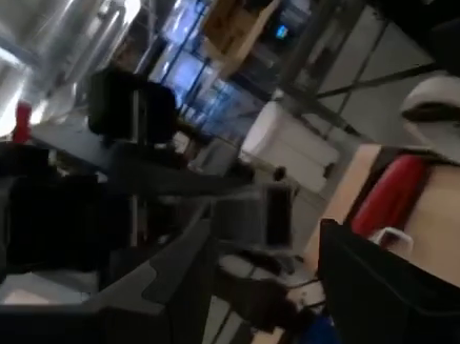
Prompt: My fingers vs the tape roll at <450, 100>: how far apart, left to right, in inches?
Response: 6.3 in to the right.

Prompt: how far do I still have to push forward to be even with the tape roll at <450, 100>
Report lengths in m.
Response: 0.178 m.

